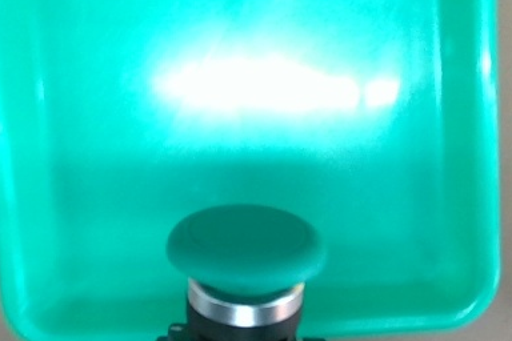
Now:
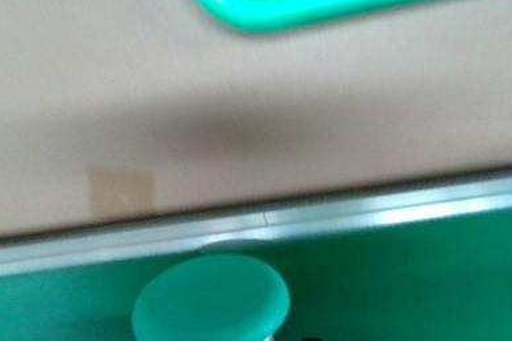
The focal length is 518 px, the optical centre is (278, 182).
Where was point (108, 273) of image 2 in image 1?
out of view
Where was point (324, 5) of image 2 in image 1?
out of view
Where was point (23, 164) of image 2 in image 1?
out of view
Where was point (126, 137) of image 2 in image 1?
out of view
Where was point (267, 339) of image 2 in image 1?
moved
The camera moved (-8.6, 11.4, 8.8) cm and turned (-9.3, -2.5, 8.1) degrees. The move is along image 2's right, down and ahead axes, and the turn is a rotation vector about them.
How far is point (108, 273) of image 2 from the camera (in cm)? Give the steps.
Same point in image 1: out of view, so can't triangulate
Depth by eye ≈ 16.4 cm
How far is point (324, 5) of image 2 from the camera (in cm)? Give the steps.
Same point in image 1: out of view, so can't triangulate
Depth by eye ≈ 18.8 cm
